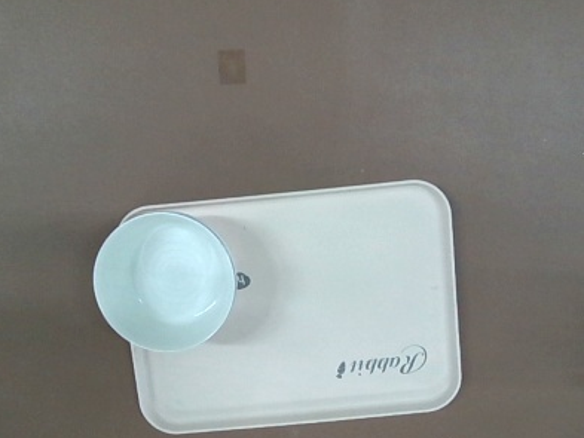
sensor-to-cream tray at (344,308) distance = 536 mm
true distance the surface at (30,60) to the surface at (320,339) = 367 mm
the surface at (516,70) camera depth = 510 mm
